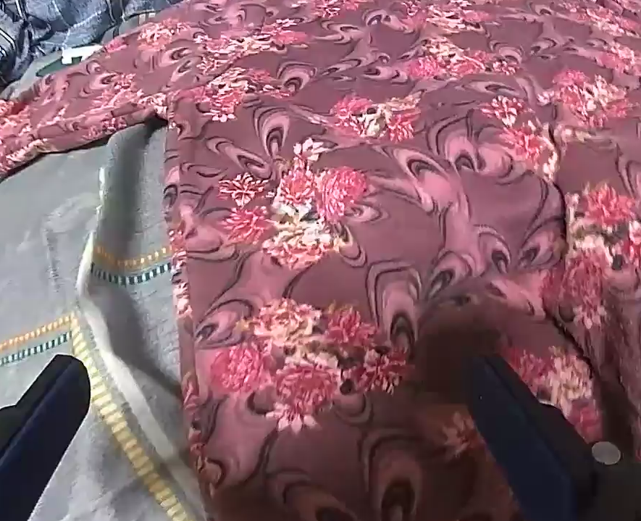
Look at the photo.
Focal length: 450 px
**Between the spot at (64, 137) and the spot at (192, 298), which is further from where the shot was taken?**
spot at (64, 137)

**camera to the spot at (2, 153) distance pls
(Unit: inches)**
10.2

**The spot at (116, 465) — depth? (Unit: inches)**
5.9

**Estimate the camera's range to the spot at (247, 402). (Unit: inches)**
6.0

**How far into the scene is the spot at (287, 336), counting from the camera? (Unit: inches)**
6.5

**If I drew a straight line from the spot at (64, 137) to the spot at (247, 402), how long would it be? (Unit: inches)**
8.7

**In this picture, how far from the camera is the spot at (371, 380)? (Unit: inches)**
6.1

